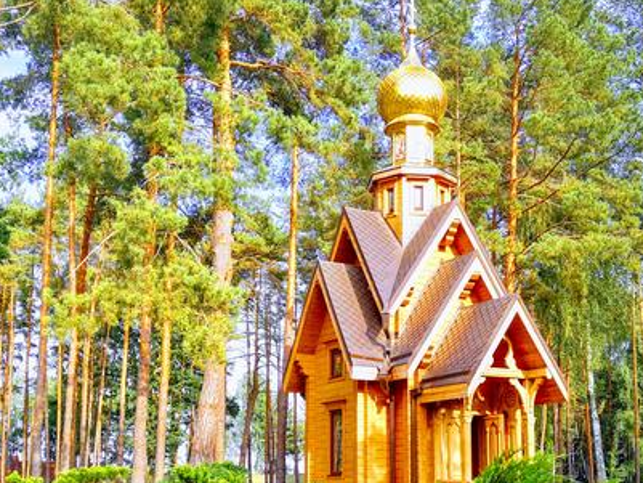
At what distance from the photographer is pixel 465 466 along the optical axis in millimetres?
14224

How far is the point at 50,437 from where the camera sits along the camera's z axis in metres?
56.7

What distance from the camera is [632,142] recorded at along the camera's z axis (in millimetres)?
21305

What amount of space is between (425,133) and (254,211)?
5.58 meters

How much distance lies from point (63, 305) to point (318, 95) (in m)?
8.48

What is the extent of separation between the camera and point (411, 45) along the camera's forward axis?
2040cm

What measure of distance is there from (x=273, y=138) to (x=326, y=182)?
5615mm

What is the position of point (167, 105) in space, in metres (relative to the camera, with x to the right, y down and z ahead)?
(-3.67, -3.25, 18.51)

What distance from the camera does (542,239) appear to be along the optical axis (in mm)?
20687

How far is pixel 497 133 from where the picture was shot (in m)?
25.1

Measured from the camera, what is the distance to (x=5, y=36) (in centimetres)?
2253

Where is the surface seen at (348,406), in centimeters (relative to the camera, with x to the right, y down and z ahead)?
(58, 350, 1607)

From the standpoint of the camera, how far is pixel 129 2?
66.2 feet

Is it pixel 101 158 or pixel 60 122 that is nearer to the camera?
pixel 101 158

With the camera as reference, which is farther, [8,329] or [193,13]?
[8,329]

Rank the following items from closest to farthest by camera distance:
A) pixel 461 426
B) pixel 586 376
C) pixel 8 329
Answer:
1. pixel 461 426
2. pixel 586 376
3. pixel 8 329

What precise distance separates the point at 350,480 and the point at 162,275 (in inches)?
243

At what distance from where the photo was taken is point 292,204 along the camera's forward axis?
73.0 feet

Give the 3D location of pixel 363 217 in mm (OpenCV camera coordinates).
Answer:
(990, -564, 17997)

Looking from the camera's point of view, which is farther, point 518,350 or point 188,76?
point 188,76

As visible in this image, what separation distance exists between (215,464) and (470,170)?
11356mm

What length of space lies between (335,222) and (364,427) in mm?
10827

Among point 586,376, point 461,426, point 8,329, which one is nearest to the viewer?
point 461,426
